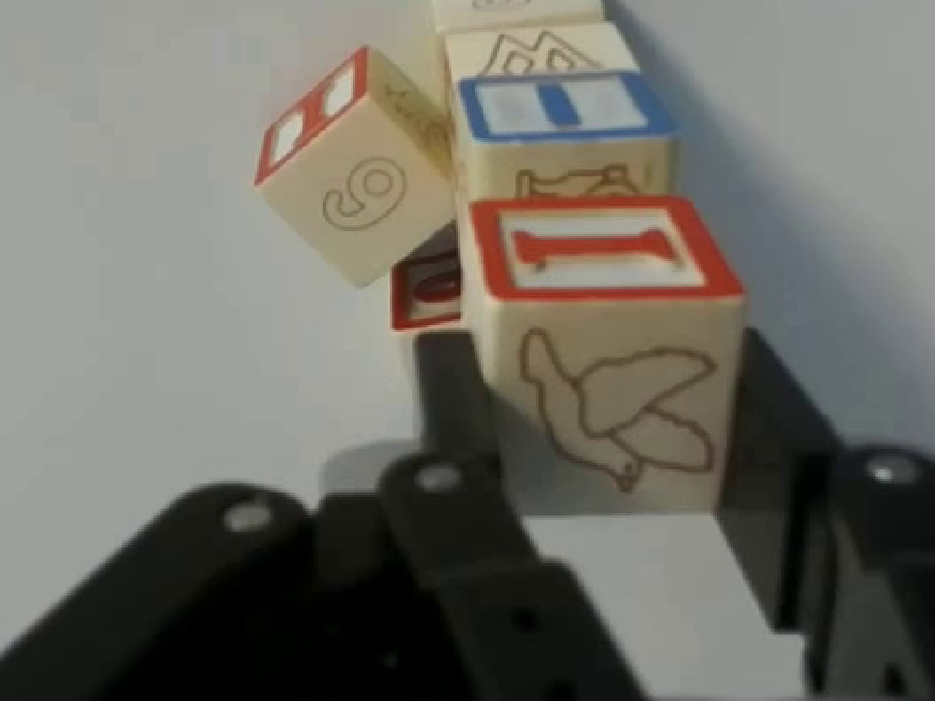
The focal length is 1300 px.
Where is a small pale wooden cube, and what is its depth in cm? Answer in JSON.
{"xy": [614, 366], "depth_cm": 15.4}
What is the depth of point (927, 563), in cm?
10.4
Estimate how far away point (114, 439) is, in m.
0.309
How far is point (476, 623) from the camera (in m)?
0.096
